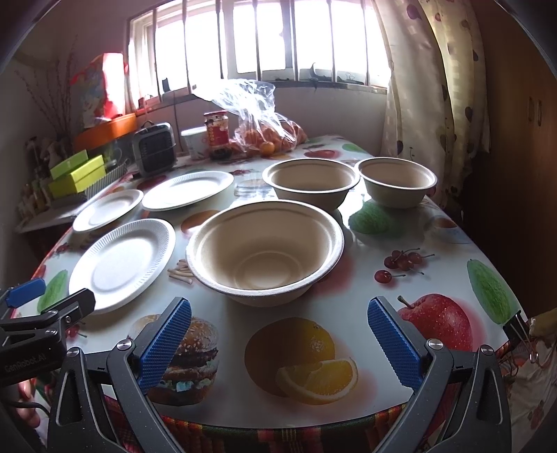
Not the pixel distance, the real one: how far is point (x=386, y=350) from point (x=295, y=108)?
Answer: 799 mm
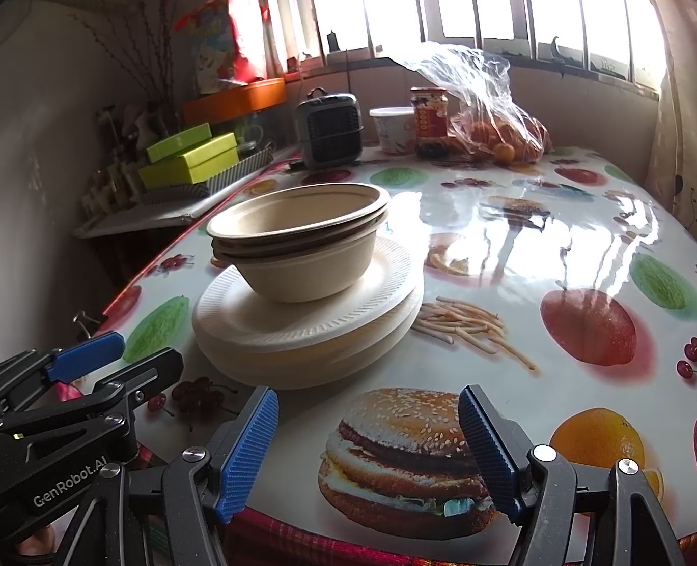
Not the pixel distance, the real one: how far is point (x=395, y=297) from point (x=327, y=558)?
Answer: 144 mm
